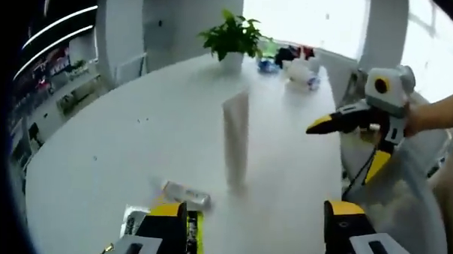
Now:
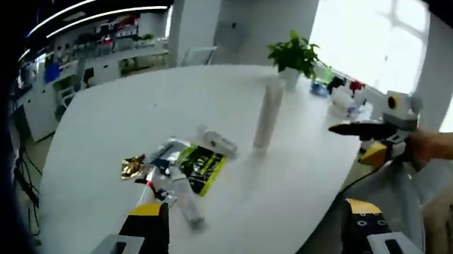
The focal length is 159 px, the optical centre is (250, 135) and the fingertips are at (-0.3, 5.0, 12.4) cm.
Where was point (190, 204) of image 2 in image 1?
out of view
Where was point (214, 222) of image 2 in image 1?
out of view
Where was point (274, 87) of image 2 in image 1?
[236, 108]
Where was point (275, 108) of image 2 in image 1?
[242, 134]
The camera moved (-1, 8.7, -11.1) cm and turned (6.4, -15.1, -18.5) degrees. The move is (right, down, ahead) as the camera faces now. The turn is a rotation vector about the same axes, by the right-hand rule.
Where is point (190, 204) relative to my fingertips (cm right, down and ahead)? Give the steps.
Match in image 1: out of view, so can't triangulate
Depth by eye ≈ 21.8 cm
Right of the camera ≈ -9.3 cm
Down from the camera ≈ 10.6 cm
From the fingertips = (right, down, depth) − fingertips = (-9.3, 10.6, 21.8) − (-0.3, 5.0, 12.4) = (-9.0, 5.6, 9.4) cm
Would closing now pinch that exact spot? no
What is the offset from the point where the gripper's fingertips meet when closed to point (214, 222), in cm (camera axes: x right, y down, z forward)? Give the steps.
Match in image 1: out of view, so can't triangulate
Depth by eye ≈ 22.9 cm
Right of the camera ≈ -5.8 cm
Down from the camera ≈ 14.2 cm
From the fingertips = (right, down, depth) − fingertips = (-5.8, 14.2, 22.9) − (-0.3, 5.0, 12.4) = (-5.5, 9.2, 10.5) cm
Would closing now pinch that exact spot? no
